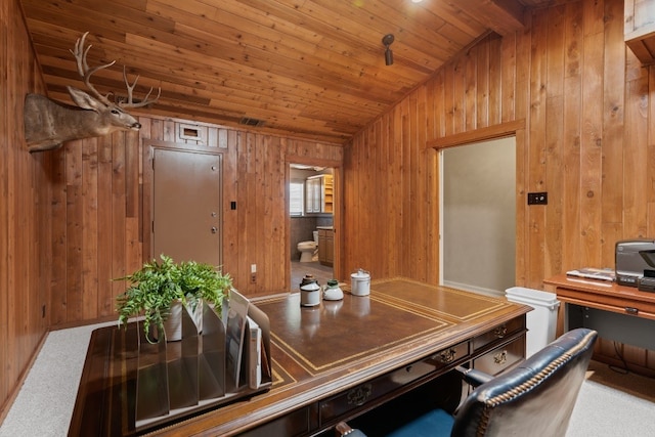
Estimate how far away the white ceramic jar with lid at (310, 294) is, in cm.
164.2
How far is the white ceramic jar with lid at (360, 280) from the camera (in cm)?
187.3
